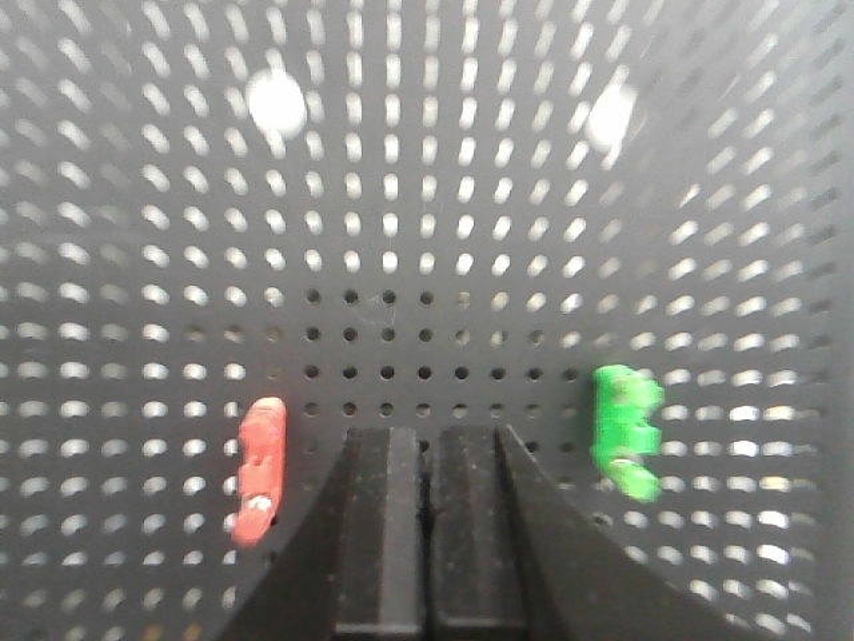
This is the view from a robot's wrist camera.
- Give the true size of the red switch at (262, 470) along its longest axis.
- About 2.2 in.
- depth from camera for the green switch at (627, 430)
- About 9.8 in.
